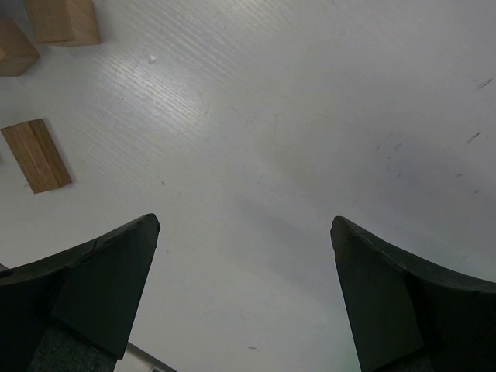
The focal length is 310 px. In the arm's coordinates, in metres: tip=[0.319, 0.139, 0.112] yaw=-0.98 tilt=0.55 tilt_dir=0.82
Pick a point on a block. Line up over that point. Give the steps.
Block: pixel (28, 139)
Where the gripper would land: (266, 165)
Offset right in the image ≈ -0.196 m
Offset up in the image ≈ 0.021 m
Image right, in the arm's axes = (cos(yaw), sin(yaw)) = (cos(-0.98), sin(-0.98)) = (0.557, -0.830)
Image up, in the arm's axes = (-sin(yaw), cos(yaw)) = (0.830, 0.557)
Move = offset right × image right + offset up × image up = -0.196 × (0.557, -0.830) + 0.021 × (0.830, 0.557) = (-0.092, 0.174) m
Target = tip + move = (0.319, 0.139) + (-0.092, 0.174) = (0.227, 0.313) m
Length of the move = √((-0.092)² + 0.174²) = 0.197 m
Already lined up (within 0.02 m)? 0.197 ≥ 0.02, so no
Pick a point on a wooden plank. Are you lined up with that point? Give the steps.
Wooden plank: pixel (19, 54)
Where the gripper would land: (266, 165)
Offset right in the image ≈ -0.179 m
Offset up in the image ≈ 0.084 m
Image right, in the arm's axes = (cos(yaw), sin(yaw)) = (cos(-0.98), sin(-0.98)) = (0.557, -0.830)
Image up, in the arm's axes = (-sin(yaw), cos(yaw)) = (0.830, 0.557)
Move = offset right × image right + offset up × image up = -0.179 × (0.557, -0.830) + 0.084 × (0.830, 0.557) = (-0.030, 0.195) m
Target = tip + move = (0.319, 0.139) + (-0.030, 0.195) = (0.289, 0.334) m
Length of the move = √((-0.030)² + 0.195²) = 0.197 m
Lined up (within 0.02 m)? 0.197 ≥ 0.02, so no
